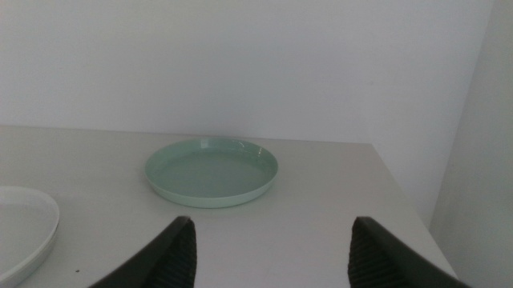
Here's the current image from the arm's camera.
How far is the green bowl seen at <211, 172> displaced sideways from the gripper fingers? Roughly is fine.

Estimate: 3 in left.

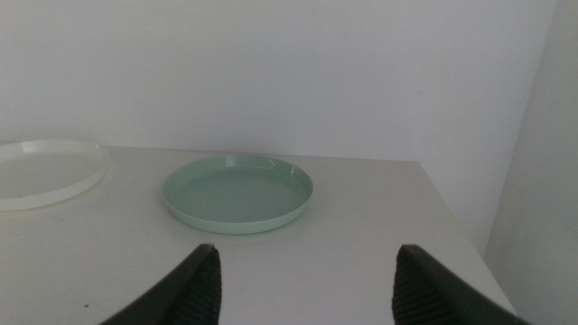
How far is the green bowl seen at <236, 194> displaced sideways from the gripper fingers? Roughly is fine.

Estimate: 3 in left.

